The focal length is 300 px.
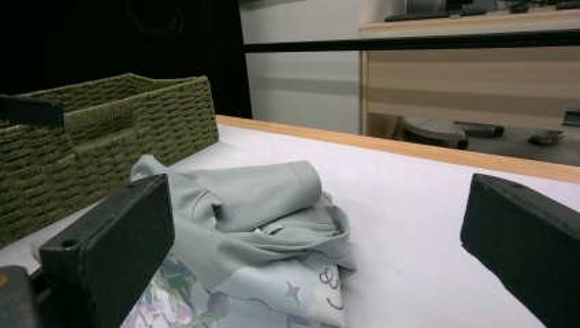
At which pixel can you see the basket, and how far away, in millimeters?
(103,144), 394 millimeters

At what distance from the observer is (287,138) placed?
21.12 inches

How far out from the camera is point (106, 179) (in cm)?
40.2

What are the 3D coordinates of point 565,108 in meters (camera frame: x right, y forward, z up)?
(1.024, 1.095, 0.204)

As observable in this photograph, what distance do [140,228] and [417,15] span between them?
5.890 ft

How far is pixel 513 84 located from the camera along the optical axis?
1.147m

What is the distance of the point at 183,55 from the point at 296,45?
0.674 meters

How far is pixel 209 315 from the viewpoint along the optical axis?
20.5 centimetres

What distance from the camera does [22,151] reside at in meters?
0.328

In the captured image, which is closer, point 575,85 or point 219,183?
point 219,183

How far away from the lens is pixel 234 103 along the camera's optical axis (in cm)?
166.7

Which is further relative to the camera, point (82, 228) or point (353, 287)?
point (353, 287)

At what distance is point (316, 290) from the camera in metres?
0.190

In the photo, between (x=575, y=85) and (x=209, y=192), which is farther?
(x=575, y=85)

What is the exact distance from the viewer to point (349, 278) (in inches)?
9.69

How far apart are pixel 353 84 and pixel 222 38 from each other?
0.700m

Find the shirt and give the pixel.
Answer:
(264, 226)

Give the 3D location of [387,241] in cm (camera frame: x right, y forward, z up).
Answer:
(9.3, 28.1, -7.4)

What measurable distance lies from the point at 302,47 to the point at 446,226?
44.49 inches
